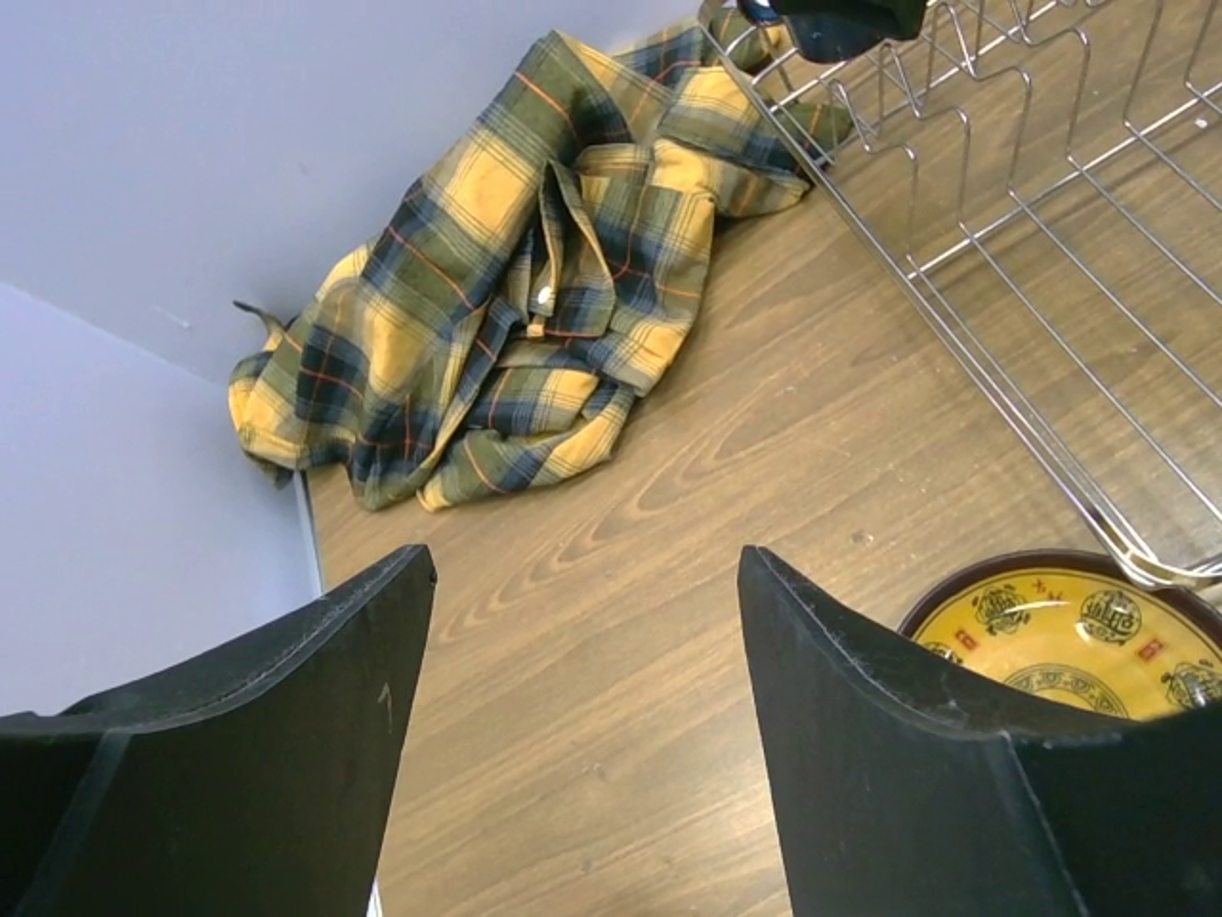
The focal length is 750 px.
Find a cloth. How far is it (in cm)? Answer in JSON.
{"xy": [472, 354], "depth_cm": 52.8}
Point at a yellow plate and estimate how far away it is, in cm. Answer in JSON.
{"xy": [1051, 621], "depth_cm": 33.8}
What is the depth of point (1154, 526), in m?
0.34
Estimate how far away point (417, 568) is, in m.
0.14
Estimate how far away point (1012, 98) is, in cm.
44.3
